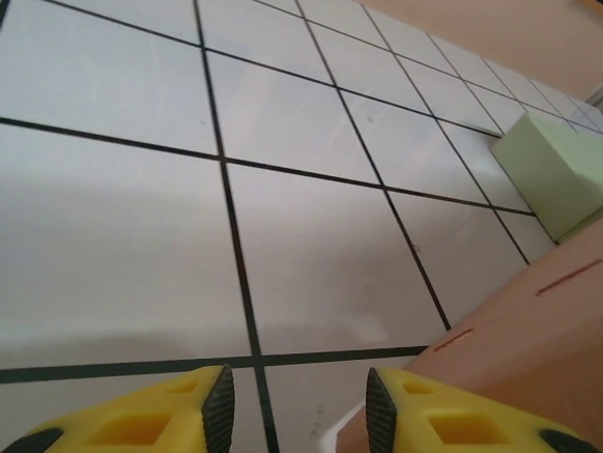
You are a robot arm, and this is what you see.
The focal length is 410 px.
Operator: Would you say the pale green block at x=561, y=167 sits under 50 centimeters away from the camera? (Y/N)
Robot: Y
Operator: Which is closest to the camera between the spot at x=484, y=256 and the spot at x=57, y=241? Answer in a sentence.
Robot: The spot at x=57, y=241 is closest.
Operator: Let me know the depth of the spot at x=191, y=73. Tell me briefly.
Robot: 23.1 centimeters or so.
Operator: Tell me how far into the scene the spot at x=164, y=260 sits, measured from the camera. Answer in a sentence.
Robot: Its depth is about 14.8 centimeters.
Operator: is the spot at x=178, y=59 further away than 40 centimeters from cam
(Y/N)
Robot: N
